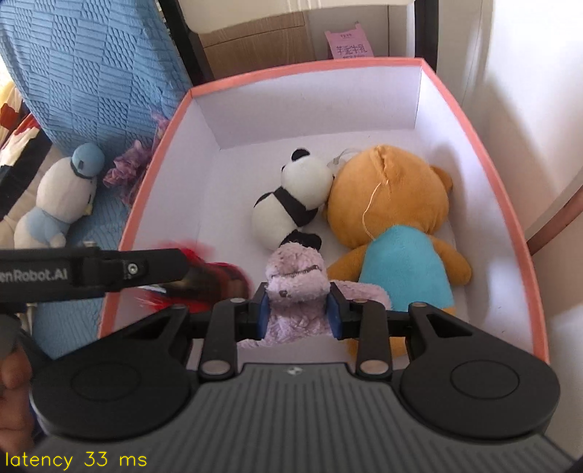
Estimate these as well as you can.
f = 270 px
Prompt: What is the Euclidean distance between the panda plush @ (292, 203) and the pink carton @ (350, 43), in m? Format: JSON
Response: {"answer_m": 0.905}

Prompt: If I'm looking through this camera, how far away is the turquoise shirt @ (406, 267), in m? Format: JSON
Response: {"answer_m": 0.178}

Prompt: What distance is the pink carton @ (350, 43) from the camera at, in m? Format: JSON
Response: {"answer_m": 0.825}

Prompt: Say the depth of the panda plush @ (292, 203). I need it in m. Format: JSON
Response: {"answer_m": 0.252}

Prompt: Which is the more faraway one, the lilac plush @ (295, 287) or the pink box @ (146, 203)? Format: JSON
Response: {"answer": "pink box"}

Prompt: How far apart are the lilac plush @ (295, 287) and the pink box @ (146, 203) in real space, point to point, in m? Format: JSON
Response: {"answer_m": 0.177}

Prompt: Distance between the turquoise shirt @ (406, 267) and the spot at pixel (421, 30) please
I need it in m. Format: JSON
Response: {"answer_m": 0.308}

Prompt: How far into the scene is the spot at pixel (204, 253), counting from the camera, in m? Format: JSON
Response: {"answer_m": 0.306}

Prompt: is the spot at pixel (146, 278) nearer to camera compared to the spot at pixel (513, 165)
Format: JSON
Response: {"answer": true}

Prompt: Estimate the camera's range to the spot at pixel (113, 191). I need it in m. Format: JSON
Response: {"answer_m": 0.420}

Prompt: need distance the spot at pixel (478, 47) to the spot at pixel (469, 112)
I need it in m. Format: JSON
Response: {"answer_m": 0.130}

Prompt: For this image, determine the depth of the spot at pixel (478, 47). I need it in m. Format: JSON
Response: {"answer_m": 0.298}

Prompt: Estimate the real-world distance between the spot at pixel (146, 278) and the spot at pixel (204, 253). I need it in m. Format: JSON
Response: {"answer_m": 0.192}

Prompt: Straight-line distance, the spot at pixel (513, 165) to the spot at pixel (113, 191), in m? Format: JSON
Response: {"answer_m": 0.651}

